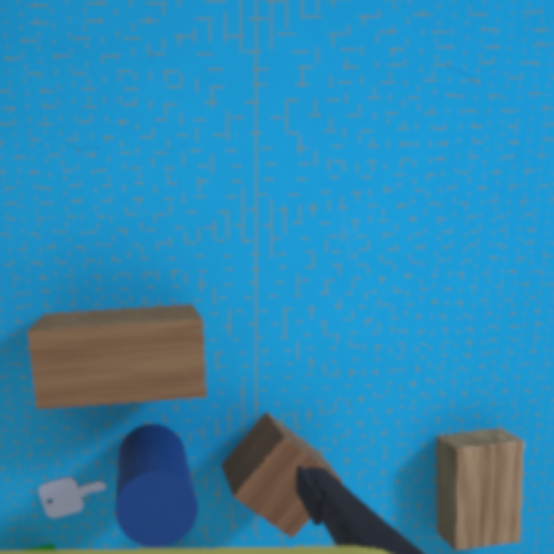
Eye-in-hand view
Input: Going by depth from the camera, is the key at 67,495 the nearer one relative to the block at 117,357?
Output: No
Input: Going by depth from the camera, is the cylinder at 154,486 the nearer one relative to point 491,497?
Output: Yes
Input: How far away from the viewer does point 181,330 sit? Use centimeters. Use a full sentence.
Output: The distance from the camera to point 181,330 is 30.3 centimeters.
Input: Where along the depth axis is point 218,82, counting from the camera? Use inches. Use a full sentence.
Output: The range from the camera to point 218,82 is 14.0 inches.
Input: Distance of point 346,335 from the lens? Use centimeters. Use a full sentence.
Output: In camera coordinates, point 346,335 has a depth of 39.2 centimeters.
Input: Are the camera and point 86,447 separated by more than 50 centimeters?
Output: No
